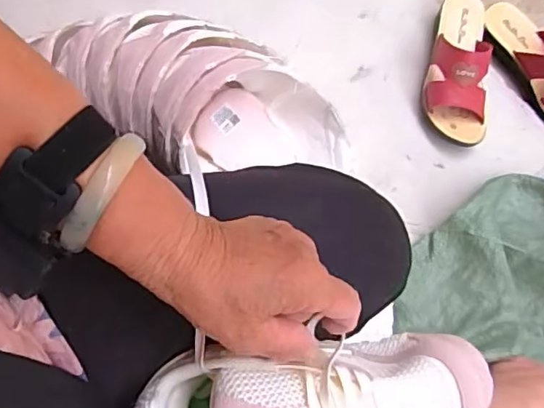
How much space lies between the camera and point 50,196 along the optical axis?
0.25 m

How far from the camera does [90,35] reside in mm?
527

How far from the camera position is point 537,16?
34.92 inches

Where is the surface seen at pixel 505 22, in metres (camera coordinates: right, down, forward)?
(0.338, -0.264, 0.833)

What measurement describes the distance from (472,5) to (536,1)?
139 mm

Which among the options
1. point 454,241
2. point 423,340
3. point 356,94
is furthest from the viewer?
point 356,94

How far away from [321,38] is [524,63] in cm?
28.5

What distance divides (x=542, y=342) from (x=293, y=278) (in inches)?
23.21

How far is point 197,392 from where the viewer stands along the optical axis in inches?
14.44

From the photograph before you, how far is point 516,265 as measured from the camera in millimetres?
738

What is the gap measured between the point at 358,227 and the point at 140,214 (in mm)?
177

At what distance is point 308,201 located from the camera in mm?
399

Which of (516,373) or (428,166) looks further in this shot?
(428,166)

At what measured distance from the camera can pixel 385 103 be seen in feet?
2.65

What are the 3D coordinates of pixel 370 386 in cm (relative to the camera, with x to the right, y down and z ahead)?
(6.0, 11.3, 35.1)

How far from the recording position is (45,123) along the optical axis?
24.4cm

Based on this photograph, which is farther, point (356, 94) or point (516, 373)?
point (356, 94)

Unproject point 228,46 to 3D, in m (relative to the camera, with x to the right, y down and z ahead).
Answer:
(-0.041, -0.148, 0.520)

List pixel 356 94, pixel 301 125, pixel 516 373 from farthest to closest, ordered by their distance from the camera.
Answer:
pixel 356 94
pixel 516 373
pixel 301 125

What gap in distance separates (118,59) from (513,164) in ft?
1.84

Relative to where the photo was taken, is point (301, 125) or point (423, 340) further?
point (301, 125)

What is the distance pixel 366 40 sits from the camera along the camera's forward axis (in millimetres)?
832

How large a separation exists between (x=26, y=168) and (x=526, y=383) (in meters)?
0.60
